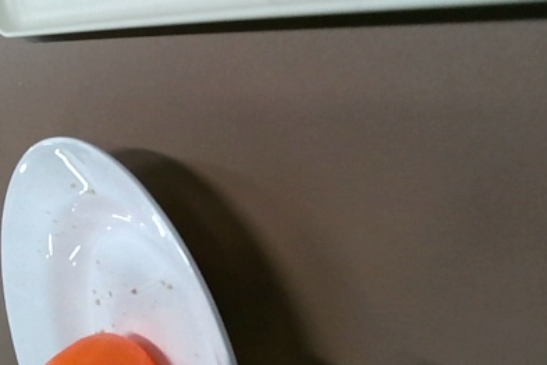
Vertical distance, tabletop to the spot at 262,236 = 0.00 meters.
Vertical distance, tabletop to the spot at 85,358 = 0.04 meters.
